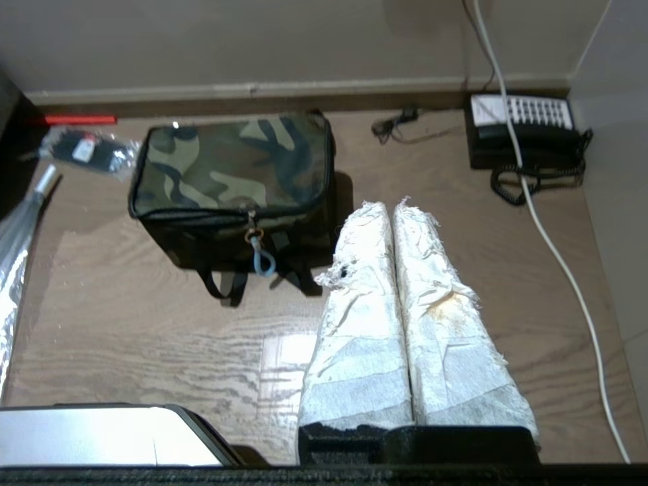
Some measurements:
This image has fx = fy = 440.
camera-to-camouflage bag at column 232, row 178 distance (centimeters): 69.3
the spot at column 130, row 246 compared to the spot at column 578, row 342, nearer: spot at column 578, row 342
the spot at column 375, row 110 depth value (centimeters): 94.5
the spot at column 231, row 319 observed depth (centimeters): 78.1
the spot at column 640, row 187/the spot at column 306, row 84 farther from lens: spot at column 306, row 84
the spot at column 223, row 278 camera distance (centimeters): 81.5
